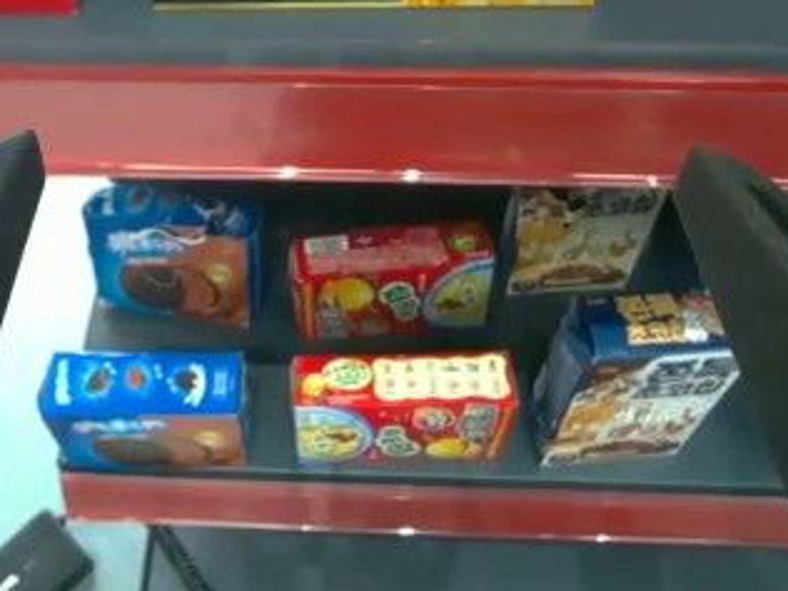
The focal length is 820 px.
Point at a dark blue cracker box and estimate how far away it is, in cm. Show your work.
Location: (140, 412)
Edges: (41, 411), (243, 411)
Size in the image = 243 − 41 = 202 px
Physical size ≈ 12.5 cm
Depth = focal length × physical size / size in the image = 820 × 12.5 / 202 = 50.7 cm
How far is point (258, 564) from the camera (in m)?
0.888
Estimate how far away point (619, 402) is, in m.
0.494
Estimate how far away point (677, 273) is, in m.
0.648
